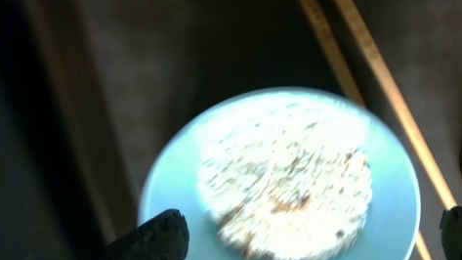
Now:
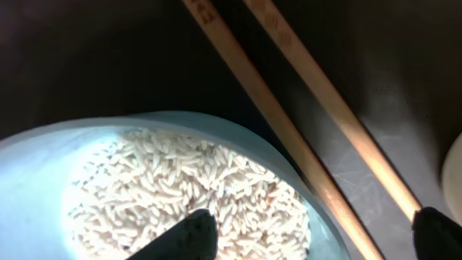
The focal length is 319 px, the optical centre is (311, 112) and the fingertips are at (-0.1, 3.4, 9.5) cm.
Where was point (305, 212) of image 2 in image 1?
[370, 176]
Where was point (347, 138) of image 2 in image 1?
[404, 127]
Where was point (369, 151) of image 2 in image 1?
[417, 138]
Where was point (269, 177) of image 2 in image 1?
[348, 150]
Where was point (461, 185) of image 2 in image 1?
out of view
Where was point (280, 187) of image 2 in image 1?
[354, 156]
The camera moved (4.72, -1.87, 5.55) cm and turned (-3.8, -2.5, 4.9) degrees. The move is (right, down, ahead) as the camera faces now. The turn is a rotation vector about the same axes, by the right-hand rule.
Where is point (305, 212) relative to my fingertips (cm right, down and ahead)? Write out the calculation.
In image 1: (370, 176)
Lens distortion: small
Without the rotation = (370, 176) rotated by (3.8, 2.5, -4.9) degrees = (388, 149)
Shift in x = 388 − 305 = 83 px
Pixels from centre = 388 − 311 = 77 px
Depth = (focal length × move right − pixels from centre × move ahead) ÷ shift = (319 × 4.72 − 77 × 5.55) ÷ 83 = (1505.68 − 427.35) ÷ 83 = 1078.33 ÷ 83 = 13.0 cm
Right of the camera = (x − centre x) × depth ÷ focal length = (305 − 311) × 13.0 ÷ 319 = -0.2 cm
Down from the camera = (y − centre y) × depth ÷ focal length = (212 − 112) × 13.0 ÷ 319 = 4.1 cm
From the fingertips = (right, down, depth) − fingertips = (-0.2, 4.1, 13.0) − (-0.1, 3.4, 9.5) = (-0.1, 0.7, 3.5) cm
Between the fingers? no
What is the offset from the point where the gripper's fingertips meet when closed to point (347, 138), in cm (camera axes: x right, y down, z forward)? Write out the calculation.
In image 1: (404, 127)
Lens distortion: small
Without the rotation = (404, 127) rotated by (3.8, 2.5, -4.9) degrees = (419, 97)
Shift in x = 419 − 347 = 72 px
Pixels from centre = 419 − 311 = 108 px
Depth = (focal length × move right − pixels from centre × move ahead) ÷ shift = (319 × 4.72 − 108 × 5.55) ÷ 72 = (1505.68 − 599.4) ÷ 72 = 906.28 ÷ 72 = 12.6 cm
Right of the camera = (x − centre x) × depth ÷ focal length = (347 − 311) × 12.6 ÷ 319 = 1.4 cm
Down from the camera = (y − centre y) × depth ÷ focal length = (138 − 112) × 12.6 ÷ 319 = 1.0 cm
From the fingertips = (right, down, depth) − fingertips = (1.4, 1.0, 12.6) − (-0.1, 3.4, 9.5) = (1.5, -2.4, 3.1) cm
Between the fingers? no
